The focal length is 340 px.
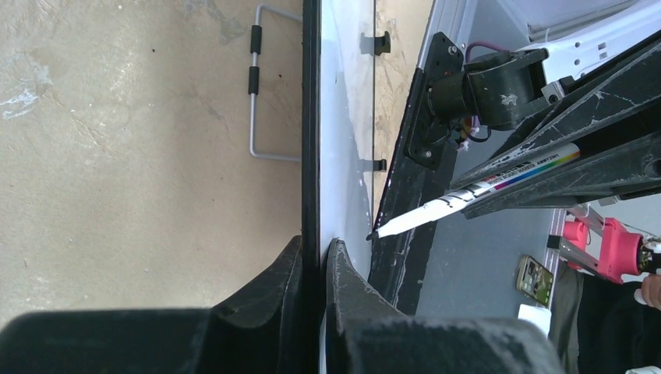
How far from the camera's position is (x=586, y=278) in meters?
0.989

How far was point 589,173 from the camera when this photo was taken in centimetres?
14.6

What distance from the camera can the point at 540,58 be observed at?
0.366 meters

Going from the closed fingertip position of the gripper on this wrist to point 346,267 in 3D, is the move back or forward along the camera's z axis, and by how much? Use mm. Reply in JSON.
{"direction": "back", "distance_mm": 43}

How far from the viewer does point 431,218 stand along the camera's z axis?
6.60 inches

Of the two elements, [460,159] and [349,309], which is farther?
[460,159]

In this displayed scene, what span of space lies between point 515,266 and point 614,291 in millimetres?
557

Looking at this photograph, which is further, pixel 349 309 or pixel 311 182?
pixel 311 182

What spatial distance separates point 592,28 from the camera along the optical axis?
0.379 m

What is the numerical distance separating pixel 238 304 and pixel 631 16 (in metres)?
0.507

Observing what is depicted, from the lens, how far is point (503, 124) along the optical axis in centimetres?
39.3

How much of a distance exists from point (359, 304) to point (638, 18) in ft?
1.595

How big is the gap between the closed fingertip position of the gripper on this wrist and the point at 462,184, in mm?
84

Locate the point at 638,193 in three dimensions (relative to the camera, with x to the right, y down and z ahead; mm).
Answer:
(156, 2, 171)

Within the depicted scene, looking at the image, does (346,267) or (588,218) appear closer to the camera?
(346,267)

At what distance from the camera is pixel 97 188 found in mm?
258

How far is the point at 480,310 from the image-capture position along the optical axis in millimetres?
578

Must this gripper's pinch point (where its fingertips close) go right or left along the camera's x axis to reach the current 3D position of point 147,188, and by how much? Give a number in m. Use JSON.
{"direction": "left", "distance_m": 0.150}

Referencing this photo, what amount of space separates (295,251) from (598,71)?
17.2 centimetres

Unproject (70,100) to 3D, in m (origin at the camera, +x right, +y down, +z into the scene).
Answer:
(-0.198, -0.067, 0.247)

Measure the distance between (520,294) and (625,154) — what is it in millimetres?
621

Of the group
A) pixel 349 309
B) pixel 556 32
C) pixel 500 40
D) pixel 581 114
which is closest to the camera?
pixel 349 309

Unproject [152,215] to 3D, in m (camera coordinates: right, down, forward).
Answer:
(-0.155, 0.022, 0.281)

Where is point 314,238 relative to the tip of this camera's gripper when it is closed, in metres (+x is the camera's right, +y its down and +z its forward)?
(0.001, -0.008, -0.035)

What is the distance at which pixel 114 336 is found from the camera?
0.104 ft

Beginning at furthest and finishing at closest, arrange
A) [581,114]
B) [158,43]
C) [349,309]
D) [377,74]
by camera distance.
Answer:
[377,74], [158,43], [581,114], [349,309]
